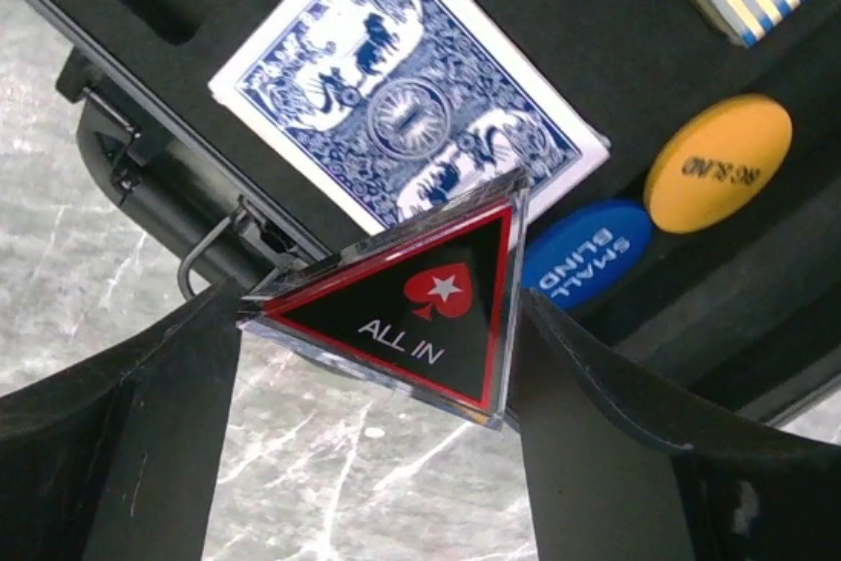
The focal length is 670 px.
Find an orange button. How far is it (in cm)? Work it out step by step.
Pixel: (720, 160)
Endpoints: (653, 219), (780, 108)
Span in the image = √((780 - 653)² + (219 - 108)²) = 169 px
Real span ≈ 4.6 cm
Distance from the camera = focal length · real span / span in the image = 670 · 4.6 / 169 = 18.2 cm
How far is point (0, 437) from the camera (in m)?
0.063
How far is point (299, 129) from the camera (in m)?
0.181
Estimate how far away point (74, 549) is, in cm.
7.2
